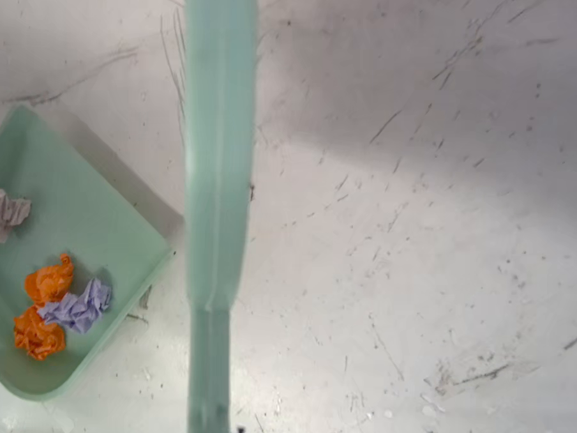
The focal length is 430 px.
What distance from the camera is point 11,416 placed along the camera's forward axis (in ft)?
0.95

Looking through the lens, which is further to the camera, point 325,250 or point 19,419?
point 19,419

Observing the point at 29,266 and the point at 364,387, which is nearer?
the point at 364,387

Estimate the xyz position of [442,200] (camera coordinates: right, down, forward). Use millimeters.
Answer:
(69, -7, 222)

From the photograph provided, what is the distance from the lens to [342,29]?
0.758ft

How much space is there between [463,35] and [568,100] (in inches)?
1.96

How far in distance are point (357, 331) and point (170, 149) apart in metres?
0.14

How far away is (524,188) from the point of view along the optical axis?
0.704 feet

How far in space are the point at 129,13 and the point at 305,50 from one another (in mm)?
118

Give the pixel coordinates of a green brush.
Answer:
(220, 110)

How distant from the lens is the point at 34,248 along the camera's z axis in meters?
0.28

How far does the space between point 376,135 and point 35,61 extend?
23.8 cm

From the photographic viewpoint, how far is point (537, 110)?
0.699 ft

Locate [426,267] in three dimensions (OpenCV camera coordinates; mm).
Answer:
(63, 23, 224)

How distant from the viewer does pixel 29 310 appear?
0.27 metres

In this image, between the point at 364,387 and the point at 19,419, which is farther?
the point at 19,419

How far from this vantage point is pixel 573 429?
21.2cm

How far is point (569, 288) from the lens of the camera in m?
0.21
